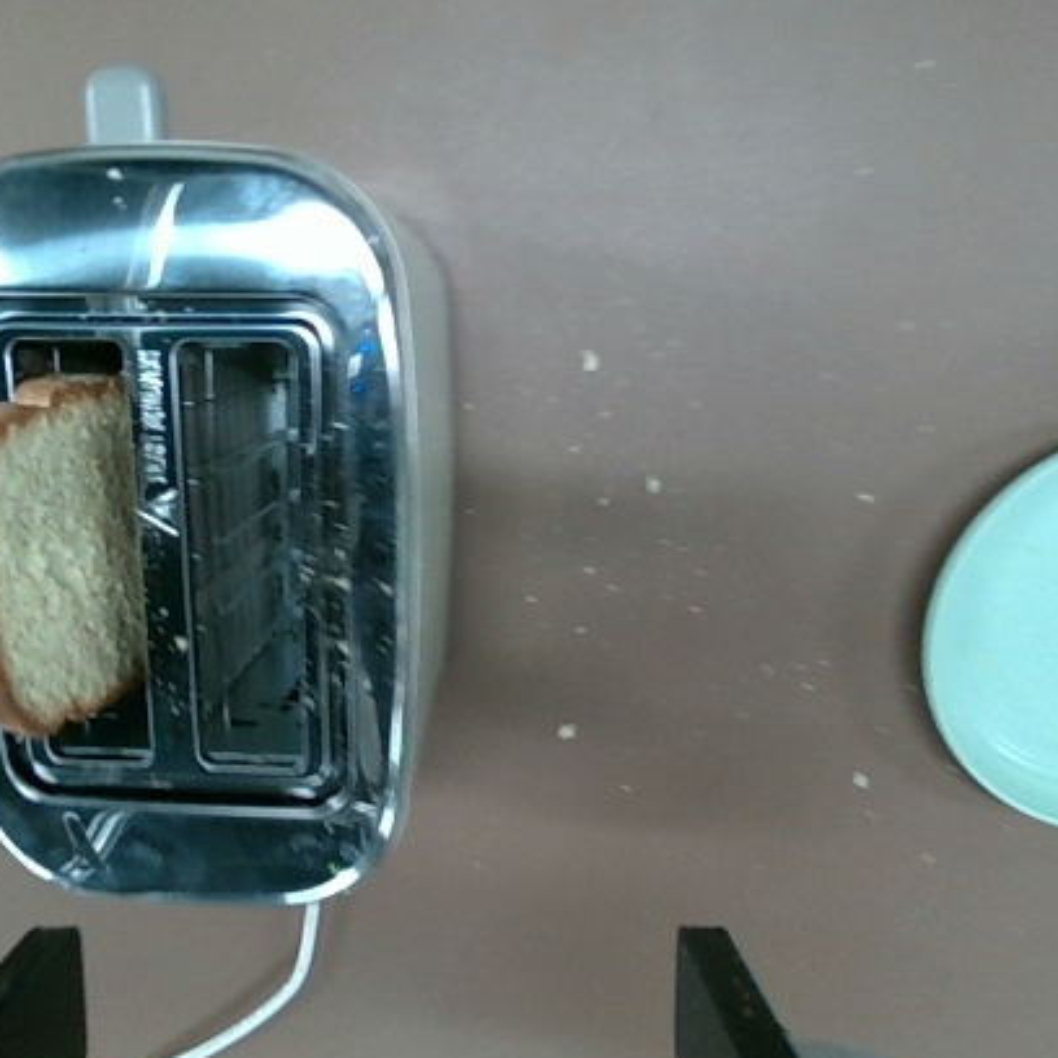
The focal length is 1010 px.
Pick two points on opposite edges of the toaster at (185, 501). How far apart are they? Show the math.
Actual span ≈ 24.3 cm
Edges: (185, 143), (185, 898)
Span in pixels = 898 − 143 = 755 px
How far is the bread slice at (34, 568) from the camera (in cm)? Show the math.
Actual span ≈ 10.6 cm
Edges: (22, 384), (45, 736)
Span in pixels = √((45 − 22)² + (736 − 384)²) = 353 px
Depth = focal length × actual span / span in pixels = 1010 × 10.6 / 353 = 30.3 cm
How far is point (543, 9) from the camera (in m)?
0.43
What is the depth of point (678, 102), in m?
0.44
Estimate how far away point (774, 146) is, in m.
0.44
